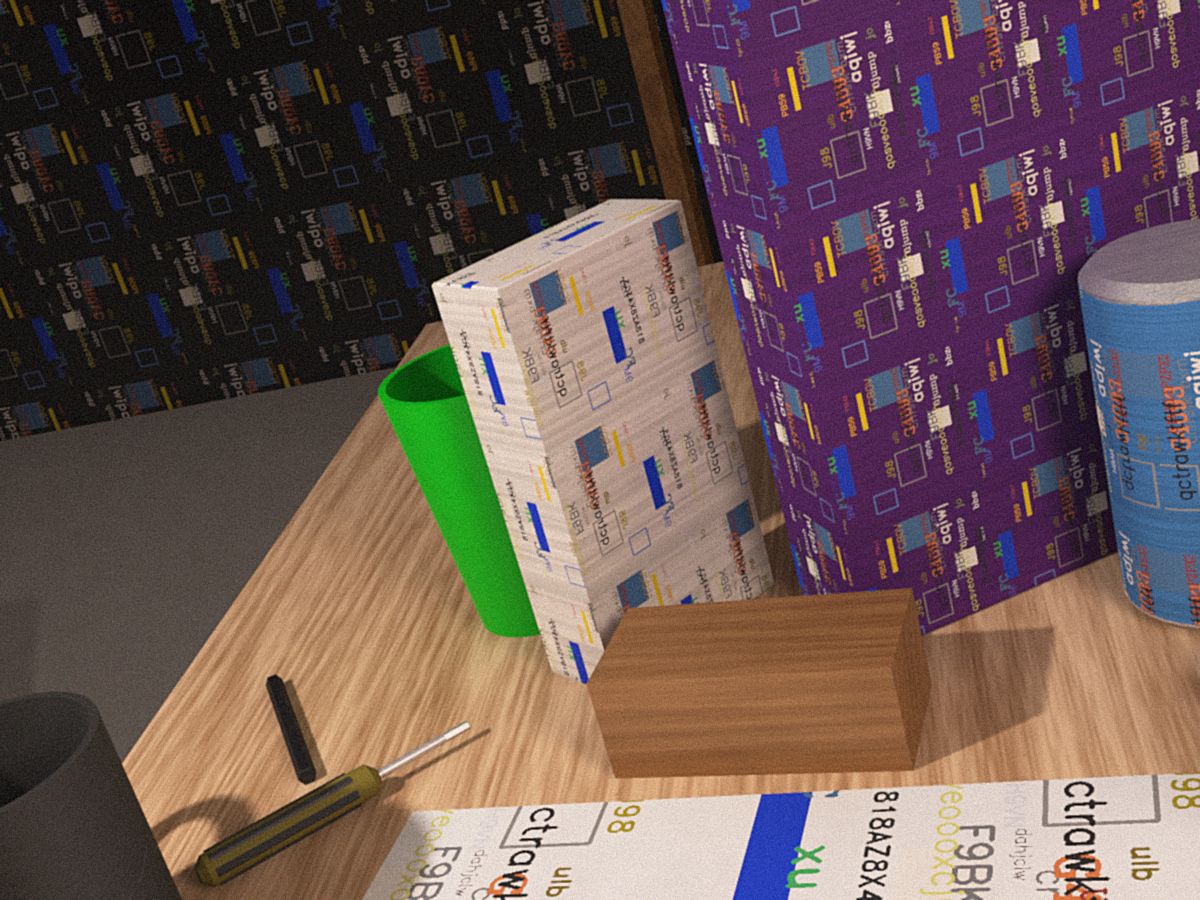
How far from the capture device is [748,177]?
0.497 meters

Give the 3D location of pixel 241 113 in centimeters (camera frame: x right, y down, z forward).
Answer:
(-74.6, -70.0, 325.8)

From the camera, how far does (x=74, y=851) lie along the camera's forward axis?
0.439m

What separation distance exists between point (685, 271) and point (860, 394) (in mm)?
85

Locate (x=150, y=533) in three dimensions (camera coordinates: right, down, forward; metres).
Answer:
(-0.828, 0.154, 2.881)

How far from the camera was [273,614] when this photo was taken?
0.712 metres

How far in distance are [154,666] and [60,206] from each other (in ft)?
4.813

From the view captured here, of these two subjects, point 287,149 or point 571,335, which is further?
point 287,149

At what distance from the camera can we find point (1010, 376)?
1.754ft

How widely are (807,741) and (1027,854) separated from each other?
0.263ft

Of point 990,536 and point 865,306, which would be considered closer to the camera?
point 865,306

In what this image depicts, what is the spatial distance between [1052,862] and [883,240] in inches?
7.80

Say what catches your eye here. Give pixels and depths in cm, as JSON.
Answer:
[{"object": "screwdriver", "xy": [303, 817], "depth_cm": 53.2}]

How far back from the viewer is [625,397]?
55.2cm

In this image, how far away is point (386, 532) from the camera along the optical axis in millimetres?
766

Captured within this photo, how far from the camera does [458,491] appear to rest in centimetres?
60.0

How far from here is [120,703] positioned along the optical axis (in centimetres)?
226.8

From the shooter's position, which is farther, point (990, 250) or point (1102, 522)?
point (1102, 522)
